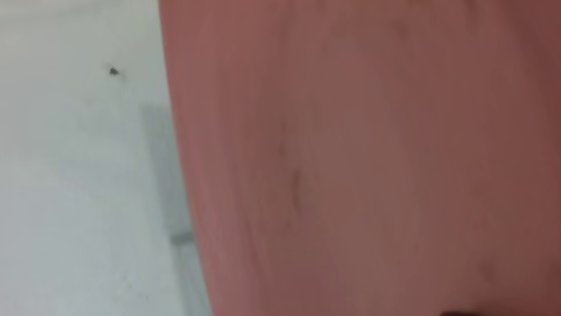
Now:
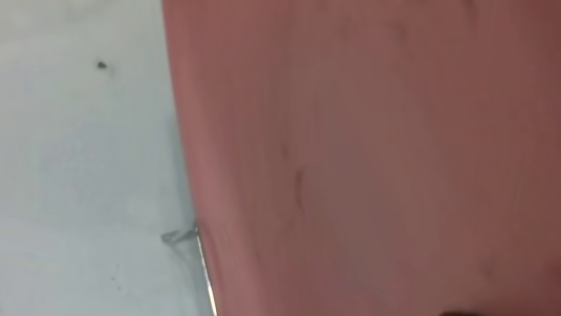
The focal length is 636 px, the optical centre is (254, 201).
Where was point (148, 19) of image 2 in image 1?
[156, 25]
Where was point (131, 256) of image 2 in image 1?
[141, 256]
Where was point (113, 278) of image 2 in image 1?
[124, 277]
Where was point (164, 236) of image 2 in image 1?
[171, 238]
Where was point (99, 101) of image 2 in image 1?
[109, 105]
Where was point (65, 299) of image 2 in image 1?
[79, 297]
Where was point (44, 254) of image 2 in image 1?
[58, 254]
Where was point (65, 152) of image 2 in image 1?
[77, 155]
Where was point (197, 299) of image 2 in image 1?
[203, 298]
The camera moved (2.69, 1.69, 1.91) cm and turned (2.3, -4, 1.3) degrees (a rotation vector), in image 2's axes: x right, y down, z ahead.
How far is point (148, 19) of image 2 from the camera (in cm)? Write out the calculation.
In image 1: (156, 25)
Lens distortion: small
With the camera's turn undone = (156, 25) rotated by (-2.3, 4, -1.3) degrees = (198, 55)
Parallax in x = 198 - 148 = 50 px
Pixels from centre = 198 - 254 = -56 px
Depth = (focal length * move right - pixels from centre * move ahead) / parallax = (636 * 2.69 - (-56) * 1.91) / 50 = (1710.84 - (-106.96)) / 50 = 1817.8 / 50 = 36.4 cm
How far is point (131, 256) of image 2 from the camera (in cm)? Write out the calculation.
In image 1: (141, 256)
Lens distortion: small
With the camera's turn undone = (141, 256) rotated by (-2.3, 4, -1.3) degrees = (187, 283)
Parallax in x = 187 - 131 = 56 px
Pixels from centre = 187 - 254 = -67 px
Depth = (focal length * move right - pixels from centre * move ahead) / parallax = (636 * 2.69 - (-67) * 1.91) / 56 = (1710.84 - (-127.97)) / 56 = 1838.81 / 56 = 32.8 cm
